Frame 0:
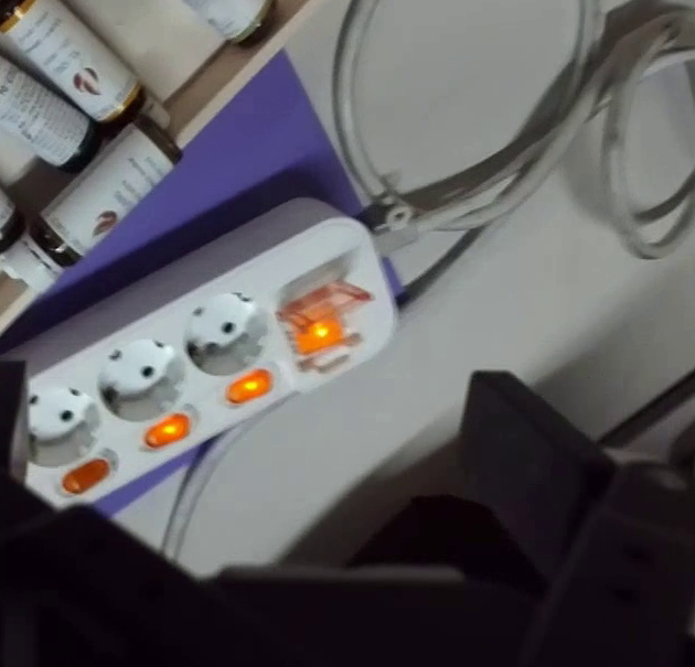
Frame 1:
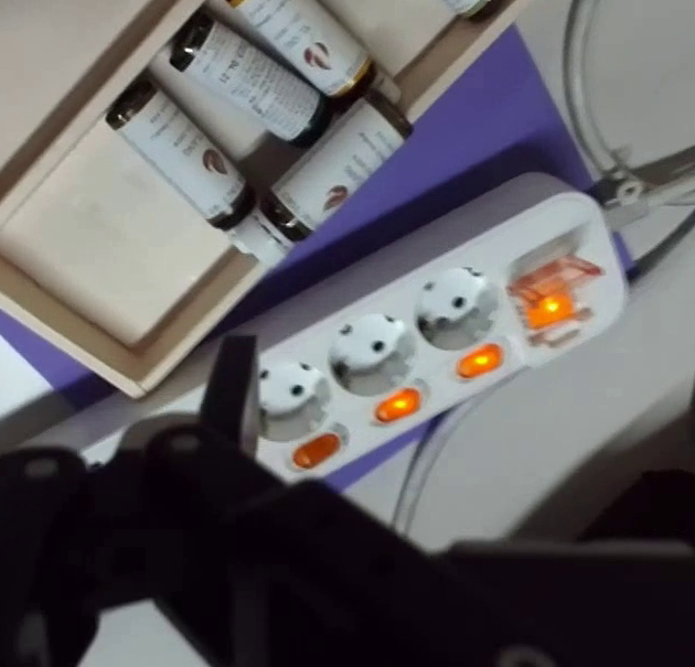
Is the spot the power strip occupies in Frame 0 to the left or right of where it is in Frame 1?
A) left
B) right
A)

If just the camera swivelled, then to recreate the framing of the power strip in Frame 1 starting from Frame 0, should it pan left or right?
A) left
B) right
A)

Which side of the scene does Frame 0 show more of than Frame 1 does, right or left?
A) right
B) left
A)

